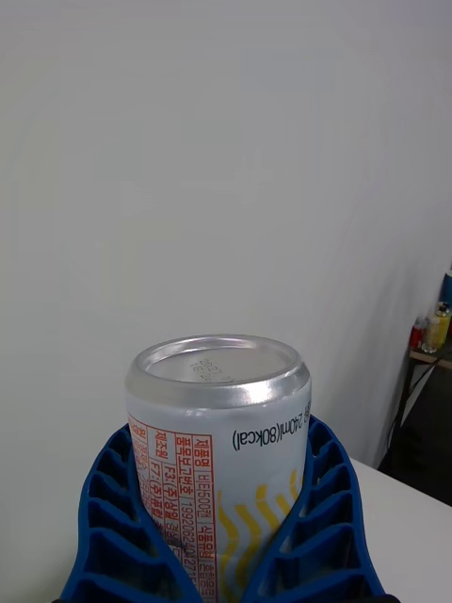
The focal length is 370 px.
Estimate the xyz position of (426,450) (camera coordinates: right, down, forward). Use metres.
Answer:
(0.972, 0.711, 1.770)

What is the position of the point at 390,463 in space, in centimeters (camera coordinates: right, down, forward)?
(79.0, 76.1, 175.0)

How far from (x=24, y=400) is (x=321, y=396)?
24.75 inches

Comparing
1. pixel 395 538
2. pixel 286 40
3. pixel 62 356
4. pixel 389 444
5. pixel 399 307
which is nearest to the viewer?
pixel 62 356

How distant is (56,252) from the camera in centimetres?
30.6

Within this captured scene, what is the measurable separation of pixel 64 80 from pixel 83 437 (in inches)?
12.68

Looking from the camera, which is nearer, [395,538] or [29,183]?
[29,183]

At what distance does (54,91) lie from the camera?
264 millimetres

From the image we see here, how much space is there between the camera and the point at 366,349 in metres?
0.96

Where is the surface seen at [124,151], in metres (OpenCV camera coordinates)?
(-0.088, -0.134, 0.325)

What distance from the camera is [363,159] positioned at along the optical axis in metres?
0.67

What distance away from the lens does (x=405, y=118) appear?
30.58 inches

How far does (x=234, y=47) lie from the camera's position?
37.6 centimetres

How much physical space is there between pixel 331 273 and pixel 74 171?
0.52 metres

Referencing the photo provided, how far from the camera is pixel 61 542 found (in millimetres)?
397

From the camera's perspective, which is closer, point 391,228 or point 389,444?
point 391,228

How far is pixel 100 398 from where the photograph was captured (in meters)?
0.38

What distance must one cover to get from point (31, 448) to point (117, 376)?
3.98 inches

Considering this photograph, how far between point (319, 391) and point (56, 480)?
56.3cm

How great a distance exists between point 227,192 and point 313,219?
20.8cm

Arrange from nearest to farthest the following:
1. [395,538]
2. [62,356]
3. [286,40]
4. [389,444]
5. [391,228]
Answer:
[62,356]
[286,40]
[395,538]
[391,228]
[389,444]

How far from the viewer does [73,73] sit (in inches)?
10.63

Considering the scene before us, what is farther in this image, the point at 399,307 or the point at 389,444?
the point at 389,444
